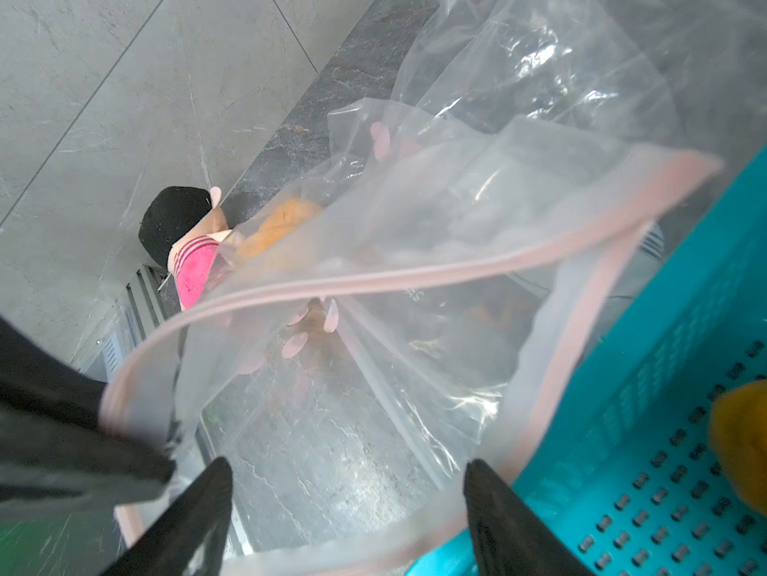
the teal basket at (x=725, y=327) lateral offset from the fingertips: Right 20.6 cm.
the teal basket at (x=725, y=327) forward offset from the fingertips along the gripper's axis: 9.0 cm.
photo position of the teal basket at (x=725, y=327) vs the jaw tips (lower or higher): Higher.
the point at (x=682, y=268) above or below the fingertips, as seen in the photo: Above.
